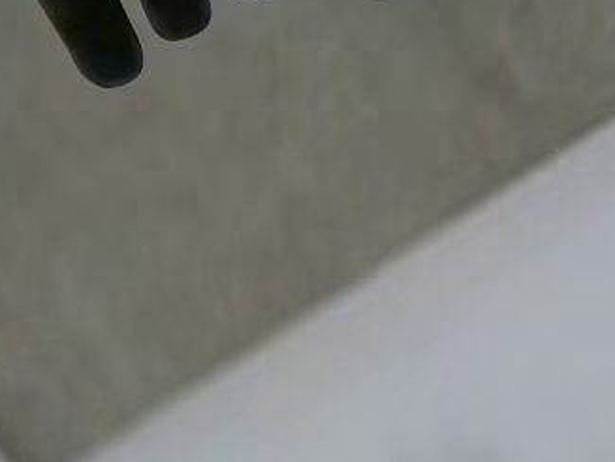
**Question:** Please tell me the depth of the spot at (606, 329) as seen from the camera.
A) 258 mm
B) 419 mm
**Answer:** B) 419 mm

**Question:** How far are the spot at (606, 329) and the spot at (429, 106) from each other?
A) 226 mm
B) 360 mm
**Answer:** B) 360 mm

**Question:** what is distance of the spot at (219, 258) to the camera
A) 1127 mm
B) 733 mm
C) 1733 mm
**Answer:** B) 733 mm

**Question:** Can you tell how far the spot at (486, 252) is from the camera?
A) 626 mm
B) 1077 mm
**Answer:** A) 626 mm

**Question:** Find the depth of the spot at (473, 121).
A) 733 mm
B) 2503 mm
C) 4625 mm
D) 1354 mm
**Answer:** A) 733 mm

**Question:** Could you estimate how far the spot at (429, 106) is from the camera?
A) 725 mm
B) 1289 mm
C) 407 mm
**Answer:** A) 725 mm

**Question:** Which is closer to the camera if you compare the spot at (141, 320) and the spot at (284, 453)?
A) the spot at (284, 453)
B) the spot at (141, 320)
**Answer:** A) the spot at (284, 453)

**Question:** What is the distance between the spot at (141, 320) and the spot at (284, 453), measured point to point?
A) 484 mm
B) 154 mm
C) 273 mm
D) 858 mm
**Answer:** C) 273 mm

